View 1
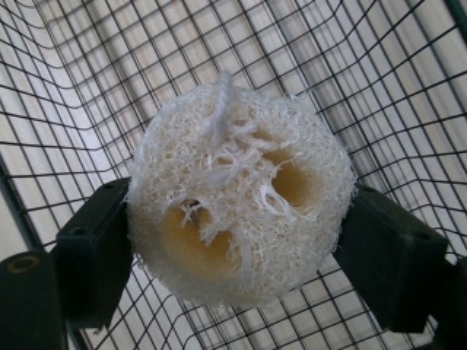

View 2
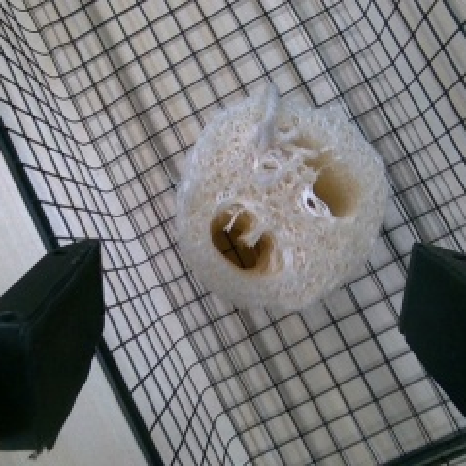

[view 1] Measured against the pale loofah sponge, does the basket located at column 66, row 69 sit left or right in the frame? left
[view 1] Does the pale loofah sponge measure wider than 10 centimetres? no
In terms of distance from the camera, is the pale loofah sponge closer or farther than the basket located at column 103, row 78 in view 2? closer
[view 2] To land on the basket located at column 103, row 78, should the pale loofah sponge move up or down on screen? up
